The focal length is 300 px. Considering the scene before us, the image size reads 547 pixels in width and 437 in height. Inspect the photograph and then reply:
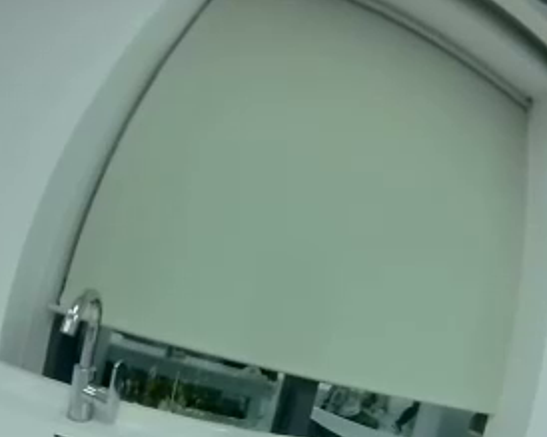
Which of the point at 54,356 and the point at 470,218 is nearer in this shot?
the point at 54,356

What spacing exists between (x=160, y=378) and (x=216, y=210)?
870 millimetres

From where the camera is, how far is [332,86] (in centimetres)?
110.1

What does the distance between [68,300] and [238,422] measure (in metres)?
0.899

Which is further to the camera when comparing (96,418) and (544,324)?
(544,324)

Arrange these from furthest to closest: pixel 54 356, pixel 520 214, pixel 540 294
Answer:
pixel 520 214 > pixel 540 294 > pixel 54 356

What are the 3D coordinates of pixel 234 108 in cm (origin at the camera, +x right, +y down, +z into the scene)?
(-12.4, -34.9, 100.4)

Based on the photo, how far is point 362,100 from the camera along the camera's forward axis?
3.626ft

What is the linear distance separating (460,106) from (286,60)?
0.749 meters

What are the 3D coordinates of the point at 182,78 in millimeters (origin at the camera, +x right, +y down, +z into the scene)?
(-294, -464, 1018)

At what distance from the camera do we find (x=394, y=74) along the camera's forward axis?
1189 mm

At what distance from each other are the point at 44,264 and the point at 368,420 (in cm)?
150.7

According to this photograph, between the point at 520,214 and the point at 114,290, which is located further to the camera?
the point at 520,214

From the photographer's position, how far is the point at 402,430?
117.7cm

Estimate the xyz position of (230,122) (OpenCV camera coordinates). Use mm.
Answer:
(-133, -298, 984)

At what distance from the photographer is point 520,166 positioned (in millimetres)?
1196

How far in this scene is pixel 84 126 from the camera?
763 mm

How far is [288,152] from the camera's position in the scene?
978mm

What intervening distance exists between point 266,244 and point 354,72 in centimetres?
75.8

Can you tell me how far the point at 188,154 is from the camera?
92.7 cm

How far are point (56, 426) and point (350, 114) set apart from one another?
1.180 metres

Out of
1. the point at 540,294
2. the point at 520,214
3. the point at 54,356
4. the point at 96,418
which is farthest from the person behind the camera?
the point at 520,214

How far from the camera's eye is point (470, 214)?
3.407 feet
